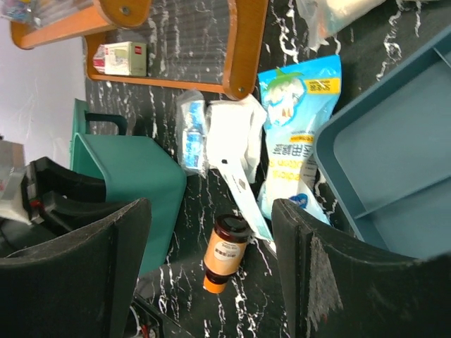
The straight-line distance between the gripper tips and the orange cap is 235 millimeters.
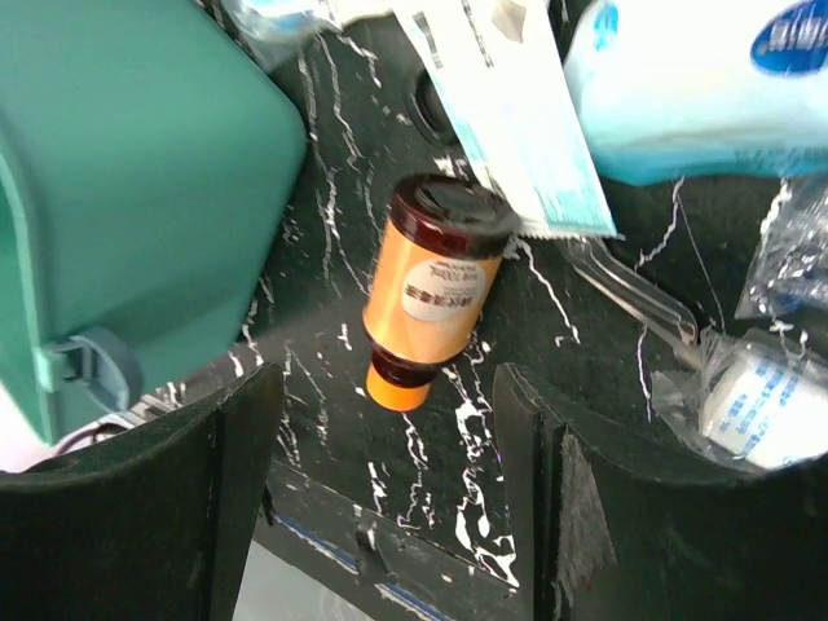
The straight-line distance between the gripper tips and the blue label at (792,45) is 119 millimeters.
